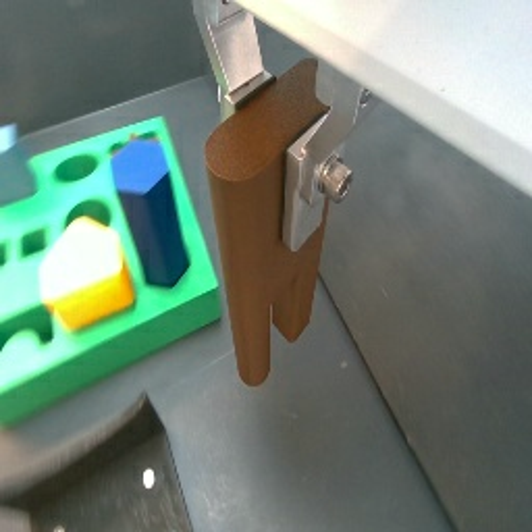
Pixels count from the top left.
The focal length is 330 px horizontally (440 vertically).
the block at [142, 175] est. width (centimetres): 4.0
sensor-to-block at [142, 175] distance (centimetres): 25.4
